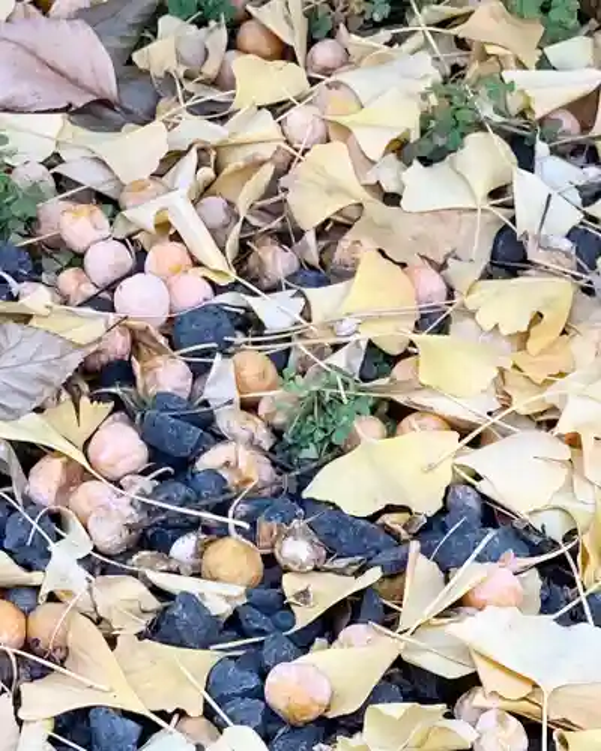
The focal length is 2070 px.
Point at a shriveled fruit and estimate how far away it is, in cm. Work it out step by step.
Pixel: (298, 693)
Endpoints: (268, 678), (328, 706)
Size in pixels = √((328 - 268)² + (706 - 678)²) = 66 px
Actual size ≈ 2.5 cm
Distance from the camera = focal length × actual size / size in pixels = 2070 × 2.5 / 66 = 78.4 cm
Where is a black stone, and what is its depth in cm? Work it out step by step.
Pixel: (350, 535)
Endpoints: (310, 523), (394, 547)
Size in pixels = √((394 - 310)² + (547 - 523)²) = 87 px
Actual size ≈ 3.6 cm
Distance from the camera = focal length × actual size / size in pixels = 2070 × 3.6 / 87 = 85.7 cm
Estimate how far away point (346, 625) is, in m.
0.83
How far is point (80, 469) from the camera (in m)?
0.88
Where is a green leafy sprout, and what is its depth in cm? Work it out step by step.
Pixel: (322, 413)
Endpoints: (292, 460), (346, 374)
Size in pixels = √((346 - 292)² + (460 - 374)²) = 102 px
Actual size ≈ 4.3 cm
Distance from the camera = focal length × actual size / size in pixels = 2070 × 4.3 / 102 = 87.3 cm
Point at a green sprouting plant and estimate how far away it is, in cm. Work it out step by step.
Pixel: (457, 114)
Endpoints: (412, 150), (501, 78)
Size in pixels = √((501 - 412)² + (150 - 78)²) = 114 px
Actual size ≈ 5.4 cm
Distance from the camera = focal length × actual size / size in pixels = 2070 × 5.4 / 114 = 98.1 cm
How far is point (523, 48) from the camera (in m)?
1.01
